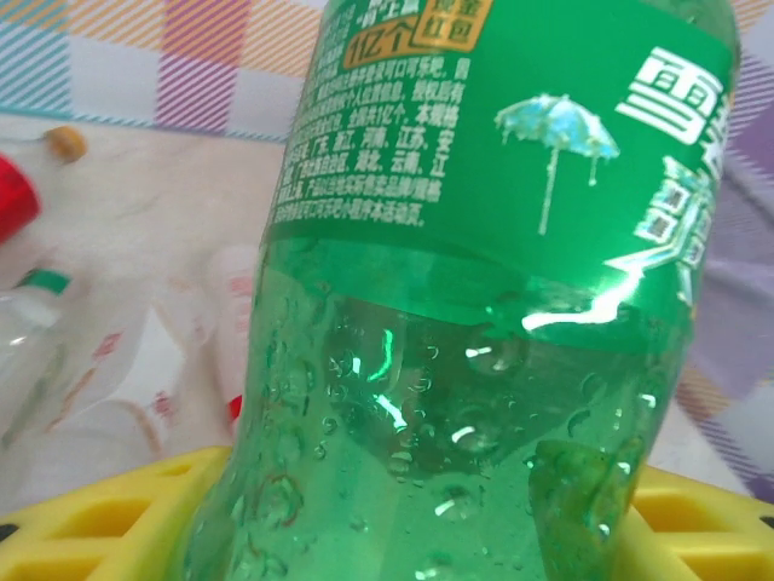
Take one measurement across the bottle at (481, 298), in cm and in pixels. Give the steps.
Real size ≈ 6.7 cm
Endpoints: (264, 238), (683, 355)
Apparent size = √((683 − 264)² + (355 − 238)²) = 435 px
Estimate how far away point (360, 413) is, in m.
0.065
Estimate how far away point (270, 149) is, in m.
0.628
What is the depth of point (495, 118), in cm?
6.2
